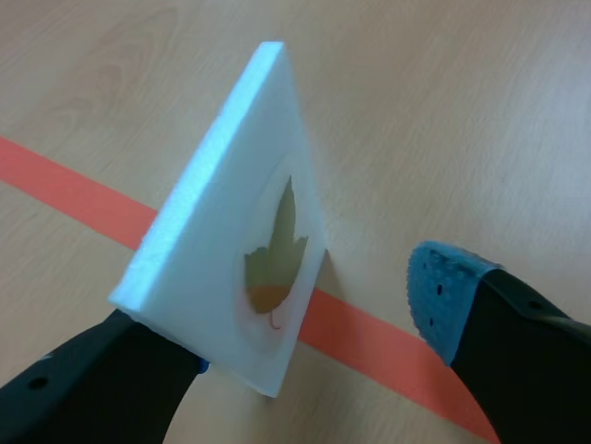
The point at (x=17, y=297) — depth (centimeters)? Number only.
16.5
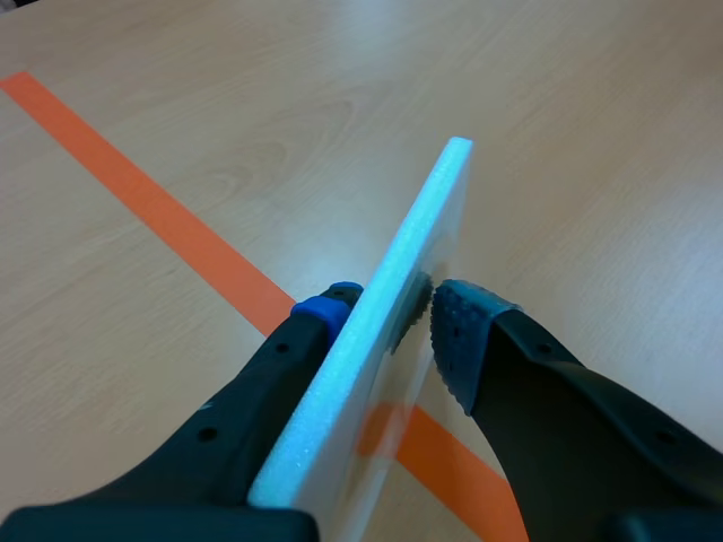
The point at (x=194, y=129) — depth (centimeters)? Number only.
26.0
